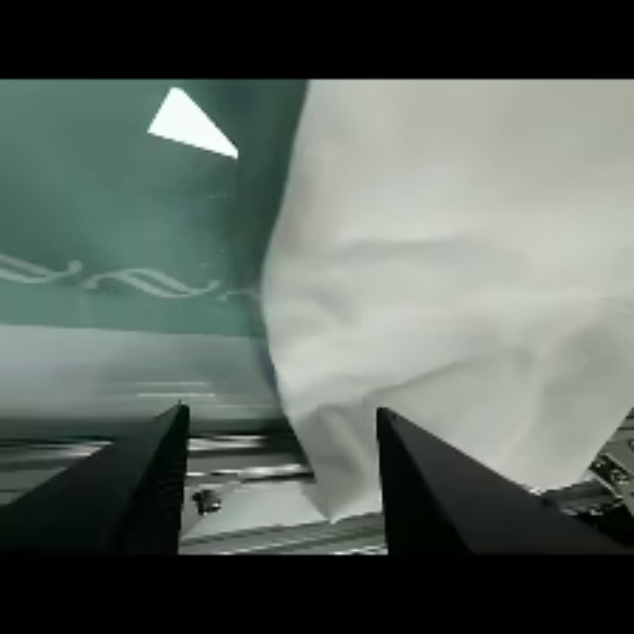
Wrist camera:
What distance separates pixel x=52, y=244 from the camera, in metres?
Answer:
Roughly 0.153 metres.
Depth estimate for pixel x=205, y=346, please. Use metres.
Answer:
0.207 metres.
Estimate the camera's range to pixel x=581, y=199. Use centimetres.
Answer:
About 20.6 centimetres from the camera.
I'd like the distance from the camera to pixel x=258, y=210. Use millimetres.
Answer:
Its depth is about 165 millimetres.
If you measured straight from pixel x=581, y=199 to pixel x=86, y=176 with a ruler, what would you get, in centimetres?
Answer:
14.5 centimetres or so.
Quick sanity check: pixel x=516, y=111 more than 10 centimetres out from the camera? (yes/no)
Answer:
yes
